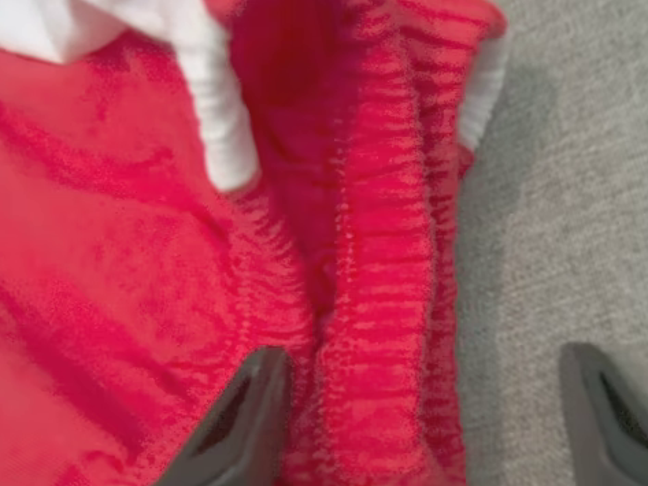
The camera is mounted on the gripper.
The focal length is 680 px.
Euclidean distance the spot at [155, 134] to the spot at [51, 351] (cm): 4.9
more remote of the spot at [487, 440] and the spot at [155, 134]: spot at [155, 134]
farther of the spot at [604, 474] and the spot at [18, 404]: spot at [18, 404]
